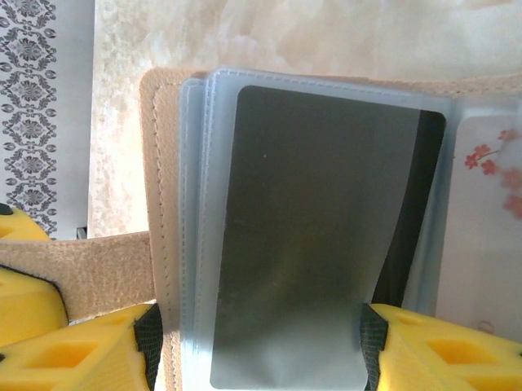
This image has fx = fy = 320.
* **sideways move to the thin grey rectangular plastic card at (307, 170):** Right by 1 centimeter.
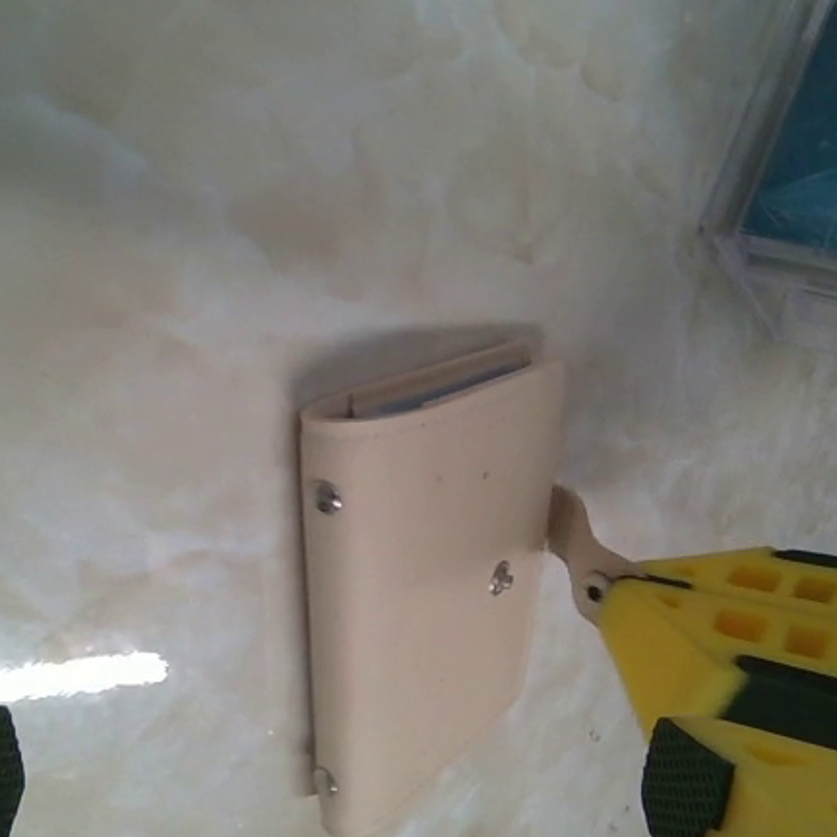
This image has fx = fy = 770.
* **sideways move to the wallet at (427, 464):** Right by 2 centimeters.
